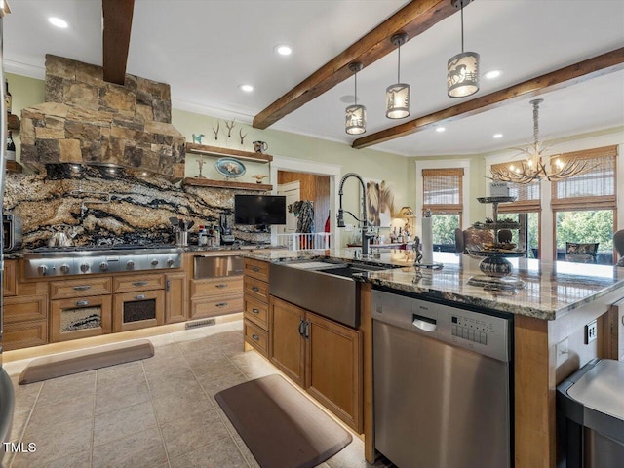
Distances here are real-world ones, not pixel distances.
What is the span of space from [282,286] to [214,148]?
9.20 ft

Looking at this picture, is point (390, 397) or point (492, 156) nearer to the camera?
point (390, 397)

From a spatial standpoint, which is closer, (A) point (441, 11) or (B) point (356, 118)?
(A) point (441, 11)

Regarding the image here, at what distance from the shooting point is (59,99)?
321 centimetres

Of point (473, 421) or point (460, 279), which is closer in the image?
point (473, 421)

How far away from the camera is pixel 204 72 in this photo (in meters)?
3.53

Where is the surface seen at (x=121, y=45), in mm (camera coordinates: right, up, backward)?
(-1670, 1652, -2709)

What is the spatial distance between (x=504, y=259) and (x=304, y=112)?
12.5 ft

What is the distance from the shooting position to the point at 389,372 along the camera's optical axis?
1.45 m

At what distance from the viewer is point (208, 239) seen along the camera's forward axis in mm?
4289

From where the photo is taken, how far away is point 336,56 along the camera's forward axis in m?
3.12

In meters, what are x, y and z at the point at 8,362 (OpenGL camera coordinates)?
(-2.69, -1.14, -2.74)

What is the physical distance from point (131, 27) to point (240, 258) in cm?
256

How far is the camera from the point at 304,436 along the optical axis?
1796mm

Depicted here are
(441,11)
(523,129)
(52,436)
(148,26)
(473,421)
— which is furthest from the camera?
(523,129)

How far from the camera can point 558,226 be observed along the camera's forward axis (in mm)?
5781

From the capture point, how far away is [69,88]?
3.25 metres

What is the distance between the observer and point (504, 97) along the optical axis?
387 cm

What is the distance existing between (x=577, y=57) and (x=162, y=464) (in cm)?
491

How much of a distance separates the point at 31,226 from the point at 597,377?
4604mm

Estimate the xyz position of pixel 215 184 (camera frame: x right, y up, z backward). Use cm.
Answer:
(-133, 68, -428)

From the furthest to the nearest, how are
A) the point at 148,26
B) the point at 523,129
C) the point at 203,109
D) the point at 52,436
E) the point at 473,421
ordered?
the point at 523,129 > the point at 203,109 > the point at 148,26 > the point at 52,436 > the point at 473,421

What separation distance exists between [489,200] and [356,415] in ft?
4.34
